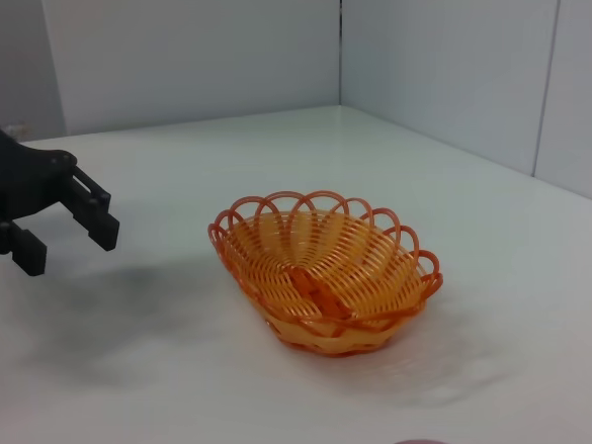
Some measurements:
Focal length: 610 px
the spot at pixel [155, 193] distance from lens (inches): 23.8
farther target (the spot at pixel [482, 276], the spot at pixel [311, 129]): spot at pixel [311, 129]
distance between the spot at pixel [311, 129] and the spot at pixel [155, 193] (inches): 11.0
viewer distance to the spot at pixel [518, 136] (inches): 24.7
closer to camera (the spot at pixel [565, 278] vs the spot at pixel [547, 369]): spot at pixel [547, 369]
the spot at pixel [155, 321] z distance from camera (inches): 15.4
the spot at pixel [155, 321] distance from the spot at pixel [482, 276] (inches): 8.9
